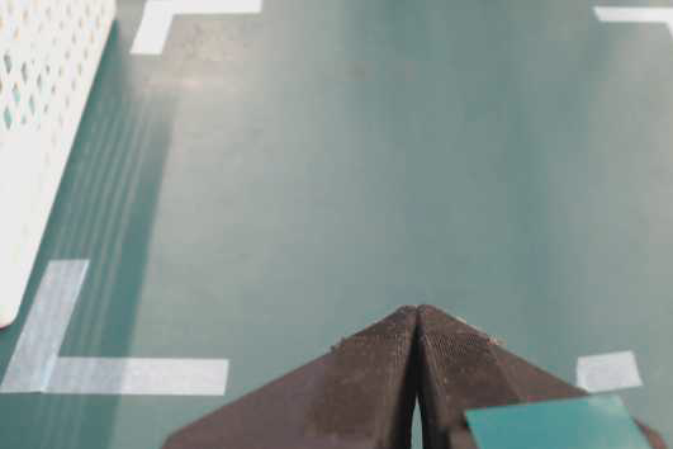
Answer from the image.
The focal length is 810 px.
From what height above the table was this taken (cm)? Around 26.7 cm.
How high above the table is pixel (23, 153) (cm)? Around 4.1 cm.
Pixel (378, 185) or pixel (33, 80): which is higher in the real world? Pixel (33, 80).
